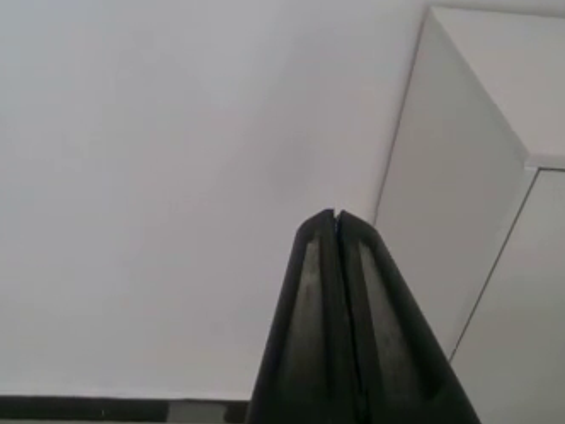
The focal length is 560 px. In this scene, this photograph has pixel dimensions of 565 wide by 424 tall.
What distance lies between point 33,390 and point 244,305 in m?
0.37

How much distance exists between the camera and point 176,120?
1.813ft

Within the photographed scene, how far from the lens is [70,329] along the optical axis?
2.411 ft

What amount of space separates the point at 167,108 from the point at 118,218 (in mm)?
151

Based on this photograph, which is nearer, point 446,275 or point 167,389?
point 446,275

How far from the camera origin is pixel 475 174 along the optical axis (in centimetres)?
36.6

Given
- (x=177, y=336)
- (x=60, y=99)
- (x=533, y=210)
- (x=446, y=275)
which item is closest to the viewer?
(x=533, y=210)

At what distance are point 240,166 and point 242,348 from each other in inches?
11.69

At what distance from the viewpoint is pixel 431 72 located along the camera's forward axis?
0.46m

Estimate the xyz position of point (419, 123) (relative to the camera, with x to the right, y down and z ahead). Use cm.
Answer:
(11.8, -7.6, 48.6)

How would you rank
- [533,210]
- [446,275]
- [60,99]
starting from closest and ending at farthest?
[533,210] < [446,275] < [60,99]

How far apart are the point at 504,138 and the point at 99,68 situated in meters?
0.36

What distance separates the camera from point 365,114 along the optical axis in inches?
21.66

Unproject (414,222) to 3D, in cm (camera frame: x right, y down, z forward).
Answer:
(11.5, 0.9, 48.7)

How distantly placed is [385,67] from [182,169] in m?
0.23

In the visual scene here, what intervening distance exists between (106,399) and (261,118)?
520mm

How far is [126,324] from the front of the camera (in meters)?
0.73

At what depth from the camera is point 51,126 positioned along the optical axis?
55.5 centimetres

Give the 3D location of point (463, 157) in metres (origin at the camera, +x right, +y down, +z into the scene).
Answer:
(0.125, -0.037, 0.388)

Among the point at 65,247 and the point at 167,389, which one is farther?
the point at 167,389

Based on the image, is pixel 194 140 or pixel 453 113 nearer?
pixel 453 113

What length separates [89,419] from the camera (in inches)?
33.40

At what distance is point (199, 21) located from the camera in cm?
49.7
